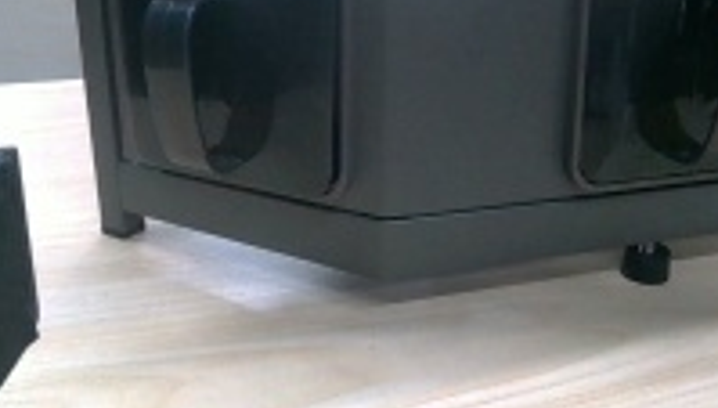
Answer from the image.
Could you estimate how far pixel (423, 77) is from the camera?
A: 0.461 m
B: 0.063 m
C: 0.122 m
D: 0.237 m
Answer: D
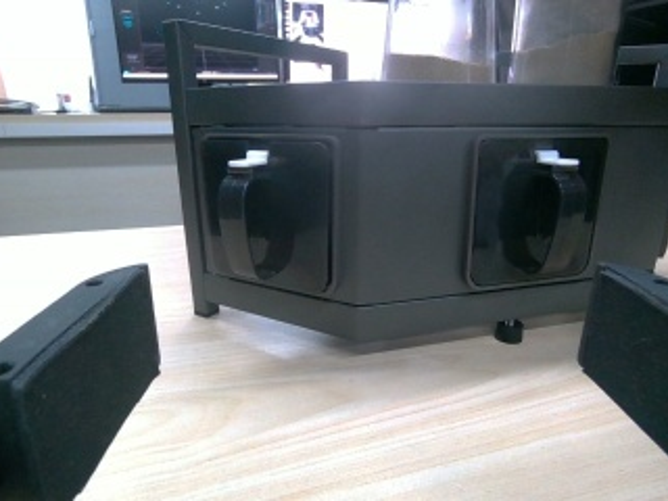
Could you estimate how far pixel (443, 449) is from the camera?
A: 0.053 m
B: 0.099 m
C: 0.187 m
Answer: C
